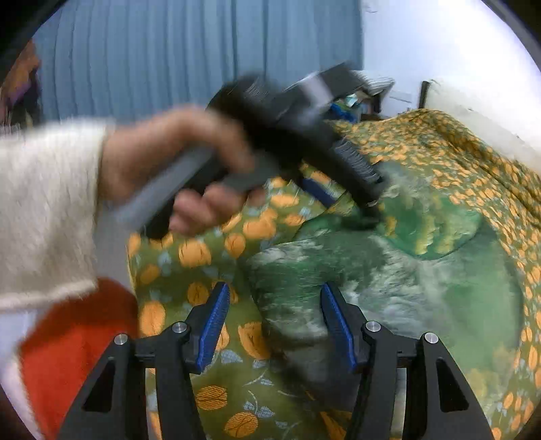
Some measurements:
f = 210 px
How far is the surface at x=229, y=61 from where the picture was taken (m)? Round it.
1.15 metres
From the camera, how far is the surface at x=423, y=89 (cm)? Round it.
113 centimetres
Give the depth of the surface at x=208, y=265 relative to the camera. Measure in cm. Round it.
26 centimetres
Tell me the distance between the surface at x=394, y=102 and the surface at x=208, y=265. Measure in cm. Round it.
230 centimetres
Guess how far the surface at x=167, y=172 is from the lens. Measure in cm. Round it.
12 centimetres
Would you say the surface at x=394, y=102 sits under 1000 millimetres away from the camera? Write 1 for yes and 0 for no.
0
